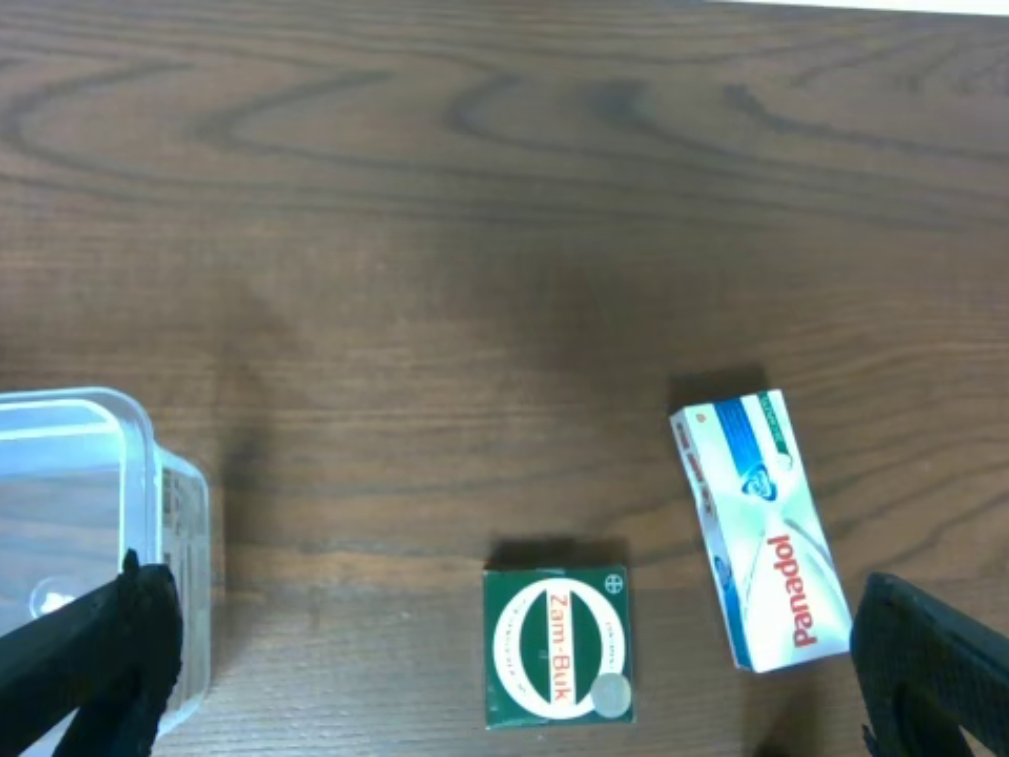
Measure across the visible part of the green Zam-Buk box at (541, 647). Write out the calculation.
True span ≈ 6.1 cm
Edges: (486, 649), (629, 645)
Span in pixels = sqrt((629 - 486)^2 + (649 - 645)^2) = 143 px
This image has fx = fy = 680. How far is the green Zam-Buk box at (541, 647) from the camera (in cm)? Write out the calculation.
Distance from the camera = focal length * true span / span in pixels = 680 * 6.1 / 143 = 29.0 cm
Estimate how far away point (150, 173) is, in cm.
35.5
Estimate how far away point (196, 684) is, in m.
0.279
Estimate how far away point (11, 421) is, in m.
0.228
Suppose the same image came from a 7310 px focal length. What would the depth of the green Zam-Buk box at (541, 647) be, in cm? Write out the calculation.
Distance from the camera = focal length * true span / span in pixels = 7310 * 6.1 / 143 = 311.8 cm
